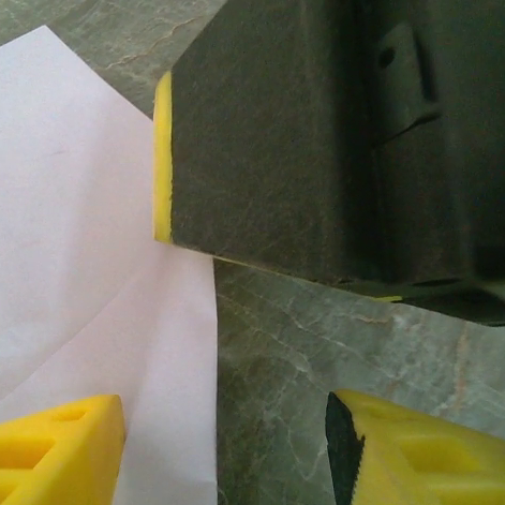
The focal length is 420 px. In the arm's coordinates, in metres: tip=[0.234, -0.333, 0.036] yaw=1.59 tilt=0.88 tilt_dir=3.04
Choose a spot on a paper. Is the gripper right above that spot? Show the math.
Paper: pixel (32, 295)
Going straight down, the gripper lands at: (211, 420)
Gap right in the picture ≈ -0.053 m
Gap up in the picture ≈ 0.034 m
Picture right, in the arm's axes = (cos(yaw), sin(yaw)) = (cos(1.59), sin(1.59)) = (-0.019, 1.000)
Picture up, in the arm's axes = (-sin(yaw), cos(yaw)) = (-1.000, -0.019)
Move = gap right × picture right + gap up × picture up = -0.053 × (-0.019, 1.000) + 0.034 × (-1.000, -0.019) = (-0.033, -0.054) m
Target = tip + move = (0.234, -0.333) + (-0.033, -0.054) = (0.201, -0.387) m
Length of the move = √((-0.033)² + (-0.054)²) = 0.063 m
Lined up (within 0.02 m)? 0.063 ≥ 0.02, so no
